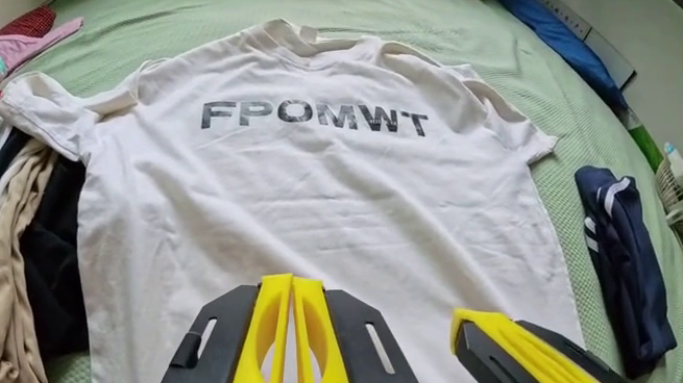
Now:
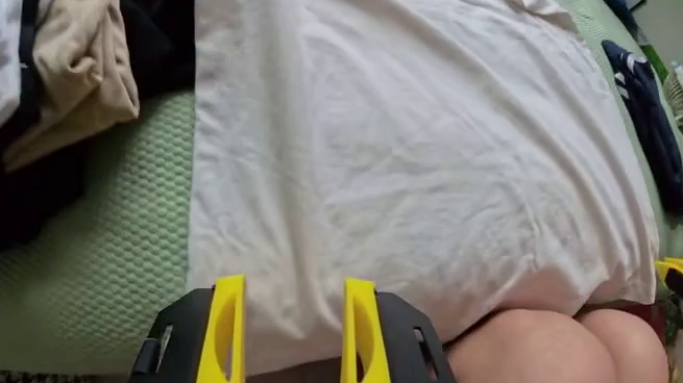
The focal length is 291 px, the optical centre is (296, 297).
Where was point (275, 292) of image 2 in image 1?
out of view
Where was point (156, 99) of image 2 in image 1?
[70, 356]
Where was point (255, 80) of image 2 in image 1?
[125, 365]
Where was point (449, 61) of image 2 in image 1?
hidden
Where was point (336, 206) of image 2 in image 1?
out of view
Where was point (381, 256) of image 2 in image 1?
out of view
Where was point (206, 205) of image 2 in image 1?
out of view
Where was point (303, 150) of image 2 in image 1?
out of view
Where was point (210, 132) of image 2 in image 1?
out of view
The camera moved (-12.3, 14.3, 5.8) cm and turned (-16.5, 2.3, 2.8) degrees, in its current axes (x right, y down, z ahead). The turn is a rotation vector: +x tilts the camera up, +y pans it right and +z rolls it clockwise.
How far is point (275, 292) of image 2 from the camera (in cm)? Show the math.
Match in image 1: out of view, so can't triangulate
Depth by eye ~ 18.3 cm
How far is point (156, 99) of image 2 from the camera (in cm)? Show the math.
Match in image 1: (70, 356)
Lens distortion: too large to triangulate
Depth by eye ~ 16.6 cm
